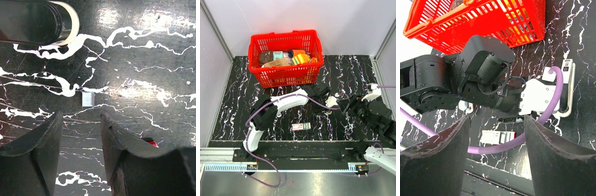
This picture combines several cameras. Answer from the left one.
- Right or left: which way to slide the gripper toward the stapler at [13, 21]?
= left
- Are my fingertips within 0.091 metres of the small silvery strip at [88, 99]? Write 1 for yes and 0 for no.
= 1
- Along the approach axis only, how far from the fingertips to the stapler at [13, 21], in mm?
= 22
